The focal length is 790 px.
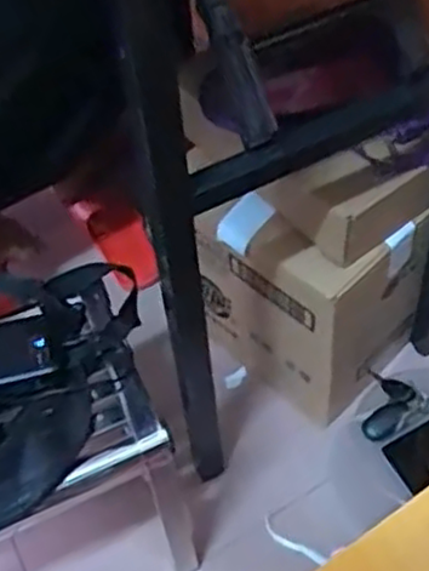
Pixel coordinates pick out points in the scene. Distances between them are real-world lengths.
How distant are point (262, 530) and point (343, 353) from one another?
245 mm

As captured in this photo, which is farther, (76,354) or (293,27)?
(76,354)

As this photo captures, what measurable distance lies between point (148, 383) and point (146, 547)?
0.24 metres

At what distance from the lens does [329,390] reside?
1012mm

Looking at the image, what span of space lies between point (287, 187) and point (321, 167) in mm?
45

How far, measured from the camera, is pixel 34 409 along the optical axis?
28.84 inches

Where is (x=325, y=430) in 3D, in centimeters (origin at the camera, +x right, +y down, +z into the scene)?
(14.9, 19.2, 106.2)

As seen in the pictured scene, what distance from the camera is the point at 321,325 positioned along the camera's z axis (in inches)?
35.68

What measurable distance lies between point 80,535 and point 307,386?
32.6cm

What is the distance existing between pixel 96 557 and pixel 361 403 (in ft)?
1.22

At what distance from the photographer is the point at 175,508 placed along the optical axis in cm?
100.6

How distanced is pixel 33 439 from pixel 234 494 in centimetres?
40.1

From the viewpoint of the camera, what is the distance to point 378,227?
0.84 m

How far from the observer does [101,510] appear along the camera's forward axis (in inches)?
38.96

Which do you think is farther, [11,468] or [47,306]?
[47,306]

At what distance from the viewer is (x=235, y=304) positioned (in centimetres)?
106.7

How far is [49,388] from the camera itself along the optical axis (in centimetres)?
74.6

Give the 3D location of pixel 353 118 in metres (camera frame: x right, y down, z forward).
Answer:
(0.120, -0.145, 0.667)

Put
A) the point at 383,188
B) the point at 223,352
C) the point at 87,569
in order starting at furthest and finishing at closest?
the point at 223,352
the point at 87,569
the point at 383,188

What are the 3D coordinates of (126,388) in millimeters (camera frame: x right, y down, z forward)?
(-80, 94, 748)

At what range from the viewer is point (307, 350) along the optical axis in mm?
962

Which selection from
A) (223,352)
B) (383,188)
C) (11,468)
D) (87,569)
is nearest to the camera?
(11,468)

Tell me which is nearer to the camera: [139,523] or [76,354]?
[76,354]
